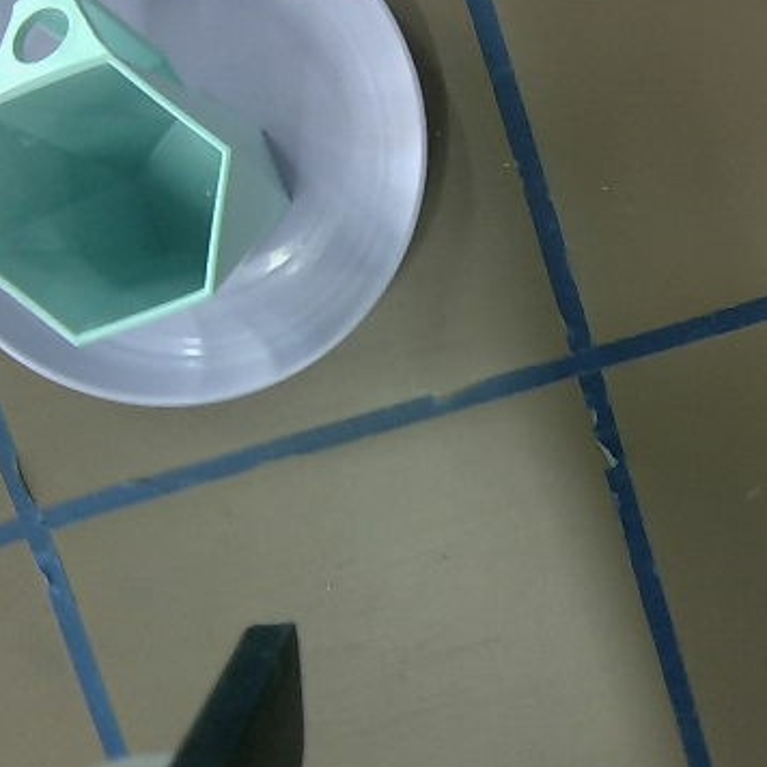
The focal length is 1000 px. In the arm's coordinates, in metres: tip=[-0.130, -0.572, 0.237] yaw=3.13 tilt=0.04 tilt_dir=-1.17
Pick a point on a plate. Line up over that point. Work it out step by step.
Plate: pixel (332, 87)
Going straight down, the gripper lands at: (566, 377)
Error right in the image: about -0.090 m
Error up in the image: about 0.119 m
Image right, in the arm's axes = (cos(yaw), sin(yaw)) = (cos(3.13), sin(3.13)) = (-1.000, 0.012)
Image up, in the arm's axes = (-sin(yaw), cos(yaw)) = (-0.012, -1.000)
Move = error right * image right + error up * image up = -0.090 * (-1.000, 0.012) + 0.119 * (-0.012, -1.000) = (0.089, -0.120) m
Target = tip + move = (-0.130, -0.572) + (0.089, -0.120) = (-0.041, -0.692) m
Distance to move = sqrt(0.089^2 + (-0.120)^2) = 0.149 m
Lined up before moving (within 0.02 m)? 0.149 >= 0.02, so no
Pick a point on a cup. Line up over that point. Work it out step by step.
Cup: pixel (95, 194)
Going straight down, the gripper lands at: (566, 377)
Error right in the image: about -0.173 m
Error up in the image: about 0.078 m
Image right, in the arm's axes = (cos(yaw), sin(yaw)) = (cos(3.13), sin(3.13)) = (-1.000, 0.012)
Image up, in the arm's axes = (-sin(yaw), cos(yaw)) = (-0.012, -1.000)
Move = error right * image right + error up * image up = -0.173 * (-1.000, 0.012) + 0.078 * (-0.012, -1.000) = (0.172, -0.080) m
Target = tip + move = (-0.130, -0.572) + (0.172, -0.080) = (0.042, -0.652) m
Distance to move = sqrt(0.172^2 + (-0.080)^2) = 0.190 m
Lined up before moving (within 0.02 m)? 0.190 >= 0.02, so no
